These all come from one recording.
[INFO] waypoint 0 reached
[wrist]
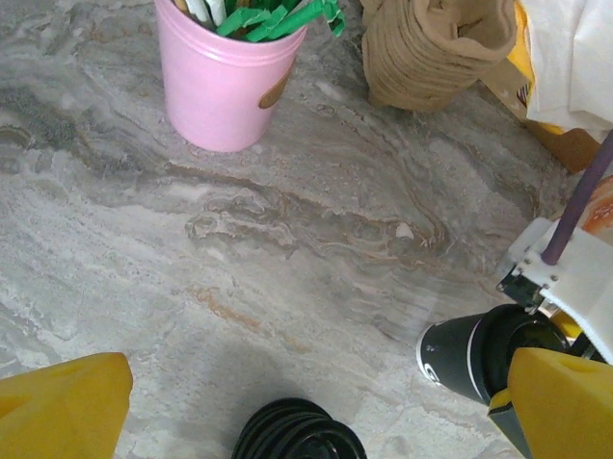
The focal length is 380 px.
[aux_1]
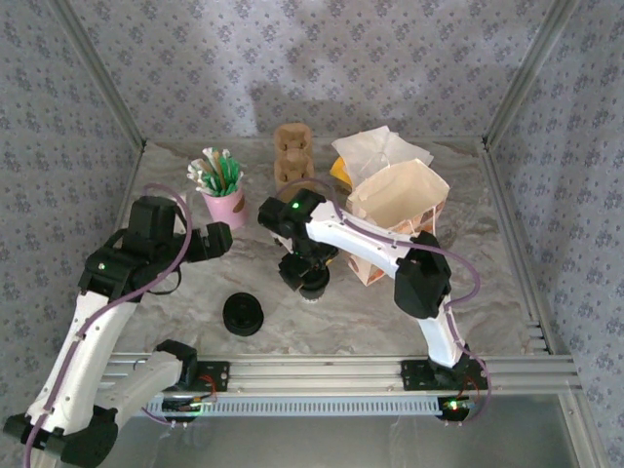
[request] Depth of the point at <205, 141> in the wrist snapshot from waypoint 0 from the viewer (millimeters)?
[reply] I'd estimate 360 mm.
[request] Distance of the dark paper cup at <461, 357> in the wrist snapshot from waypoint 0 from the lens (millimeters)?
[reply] Around 296 mm.
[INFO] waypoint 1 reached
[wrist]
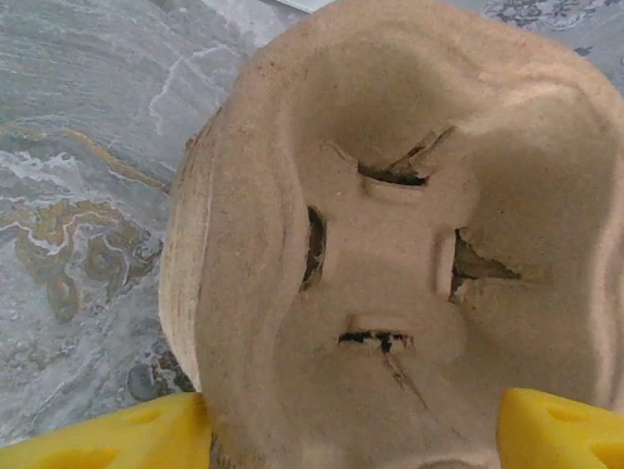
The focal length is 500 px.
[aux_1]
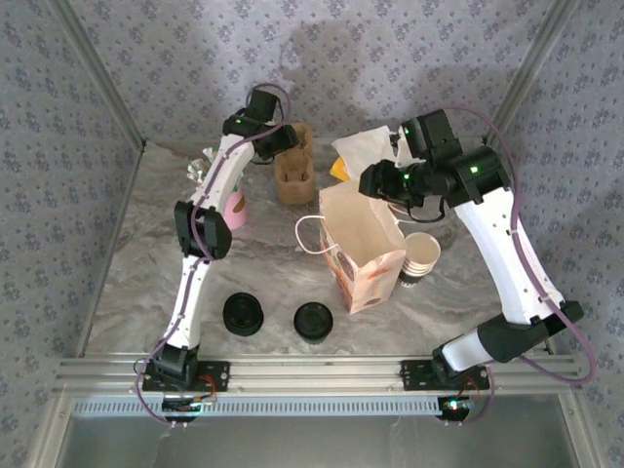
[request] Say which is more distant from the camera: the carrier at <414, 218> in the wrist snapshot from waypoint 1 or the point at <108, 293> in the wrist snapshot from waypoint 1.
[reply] Probably the point at <108, 293> in the wrist snapshot from waypoint 1.
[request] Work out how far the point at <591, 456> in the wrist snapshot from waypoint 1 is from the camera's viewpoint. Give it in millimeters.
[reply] Depth: 63 mm.
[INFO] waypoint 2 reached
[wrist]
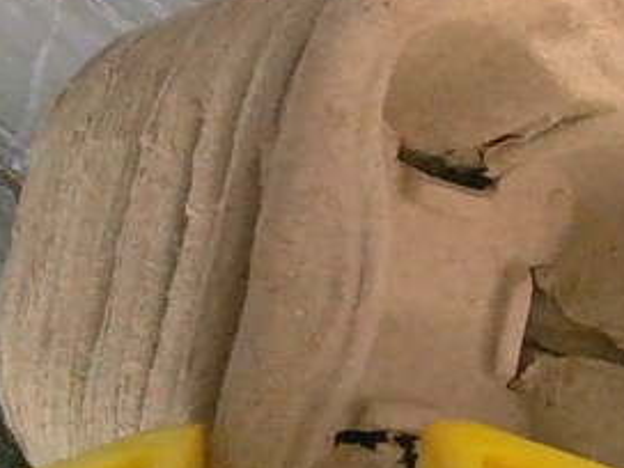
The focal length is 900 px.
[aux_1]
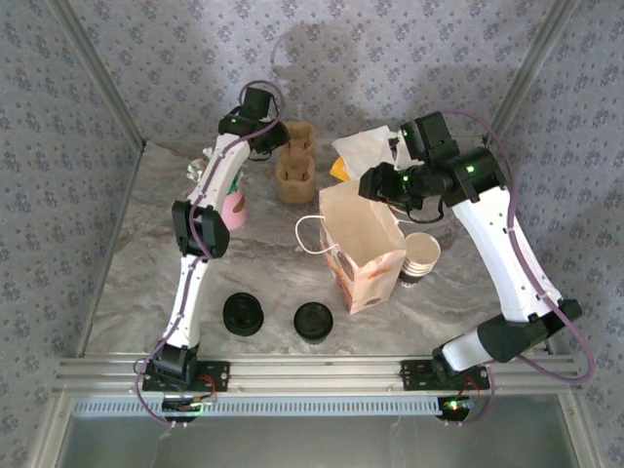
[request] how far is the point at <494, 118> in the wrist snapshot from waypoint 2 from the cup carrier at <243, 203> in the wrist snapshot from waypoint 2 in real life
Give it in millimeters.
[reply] About 62 mm, straight-line.
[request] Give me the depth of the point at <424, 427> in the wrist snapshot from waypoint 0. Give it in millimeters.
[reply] The camera is 366 mm from the point at <424, 427> in the wrist snapshot from waypoint 0.
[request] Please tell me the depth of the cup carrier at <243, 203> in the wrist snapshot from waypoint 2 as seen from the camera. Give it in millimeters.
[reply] It's 103 mm away.
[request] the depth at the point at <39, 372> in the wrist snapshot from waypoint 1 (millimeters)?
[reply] It's about 202 mm away.
